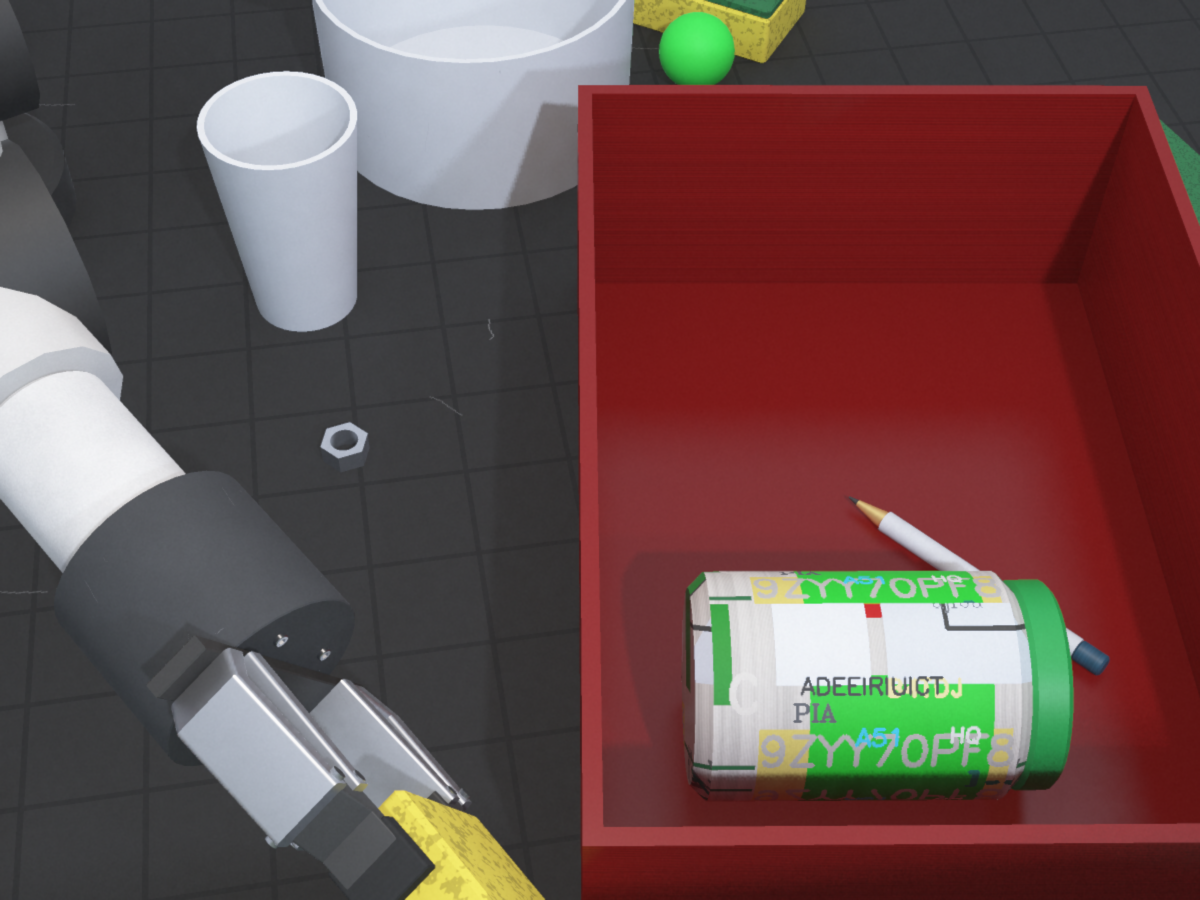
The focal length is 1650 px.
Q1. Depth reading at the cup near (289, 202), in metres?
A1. Looks like 0.741 meters.

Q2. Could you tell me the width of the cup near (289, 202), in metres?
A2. I'd say 0.061 meters.

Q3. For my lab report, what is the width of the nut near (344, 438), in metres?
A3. Roughly 0.022 meters.

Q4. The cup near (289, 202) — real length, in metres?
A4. around 0.122 meters

